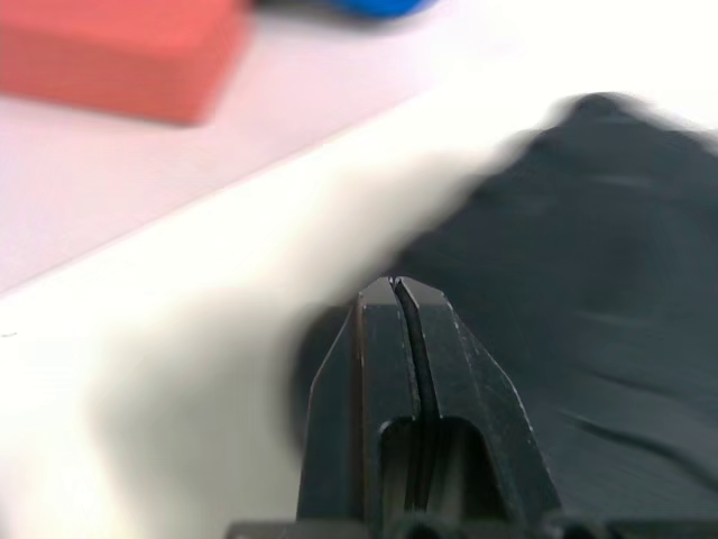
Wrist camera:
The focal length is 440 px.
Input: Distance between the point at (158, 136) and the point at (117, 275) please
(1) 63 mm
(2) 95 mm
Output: 2
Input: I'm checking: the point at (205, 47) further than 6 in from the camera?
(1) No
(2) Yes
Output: 2
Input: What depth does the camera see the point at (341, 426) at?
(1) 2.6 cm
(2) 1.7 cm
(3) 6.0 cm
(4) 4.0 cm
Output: 3
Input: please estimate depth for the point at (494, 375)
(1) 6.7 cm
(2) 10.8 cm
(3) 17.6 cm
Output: 1
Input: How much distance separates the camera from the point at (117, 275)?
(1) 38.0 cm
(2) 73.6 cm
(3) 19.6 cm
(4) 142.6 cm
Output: 3
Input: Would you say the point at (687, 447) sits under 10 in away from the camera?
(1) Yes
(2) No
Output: 1
